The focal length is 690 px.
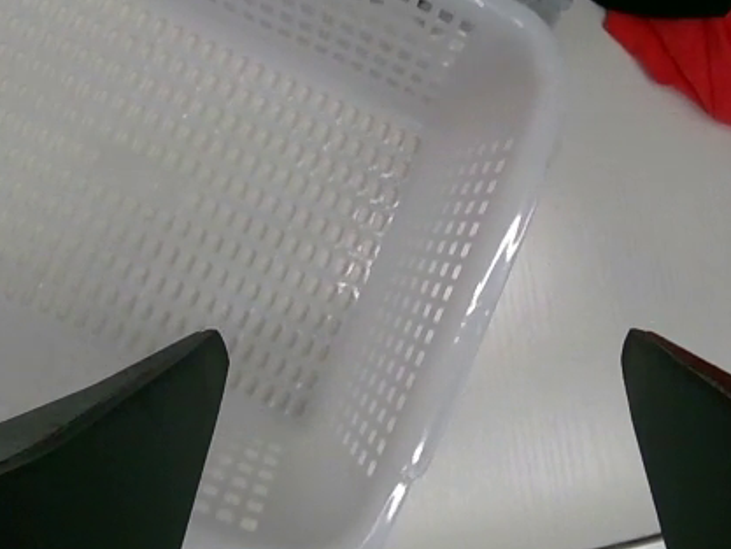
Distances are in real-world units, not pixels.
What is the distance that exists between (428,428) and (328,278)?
124 mm

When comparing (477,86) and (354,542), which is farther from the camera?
(477,86)

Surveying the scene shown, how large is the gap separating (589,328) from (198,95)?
257mm

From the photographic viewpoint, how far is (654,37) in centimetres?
38.4

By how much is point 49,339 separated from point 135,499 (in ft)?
0.94

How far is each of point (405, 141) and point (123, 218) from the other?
156mm

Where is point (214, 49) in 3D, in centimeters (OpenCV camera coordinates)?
(-8.1, -12.1, 37.8)

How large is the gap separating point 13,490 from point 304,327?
0.30m

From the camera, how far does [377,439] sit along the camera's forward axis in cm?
30.3

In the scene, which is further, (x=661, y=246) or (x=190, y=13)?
(x=661, y=246)

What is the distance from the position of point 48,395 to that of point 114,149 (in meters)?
0.13

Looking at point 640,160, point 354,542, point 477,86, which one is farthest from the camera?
point 640,160

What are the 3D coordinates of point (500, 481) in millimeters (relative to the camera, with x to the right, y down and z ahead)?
(78, 119, 392)

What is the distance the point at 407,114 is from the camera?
1.250 ft

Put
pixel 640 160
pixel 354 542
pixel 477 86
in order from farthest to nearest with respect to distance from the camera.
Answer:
1. pixel 640 160
2. pixel 477 86
3. pixel 354 542

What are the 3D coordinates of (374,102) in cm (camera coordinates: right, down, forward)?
(0.5, -9.5, 38.1)

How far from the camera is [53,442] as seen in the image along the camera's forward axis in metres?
0.09

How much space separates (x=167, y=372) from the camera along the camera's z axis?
0.12 metres

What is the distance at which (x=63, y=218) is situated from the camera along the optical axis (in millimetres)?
372

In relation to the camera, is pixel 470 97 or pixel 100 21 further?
pixel 100 21

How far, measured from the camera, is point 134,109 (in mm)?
376

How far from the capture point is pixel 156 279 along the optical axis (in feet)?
1.23

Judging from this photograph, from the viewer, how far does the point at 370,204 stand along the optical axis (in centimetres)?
38.3
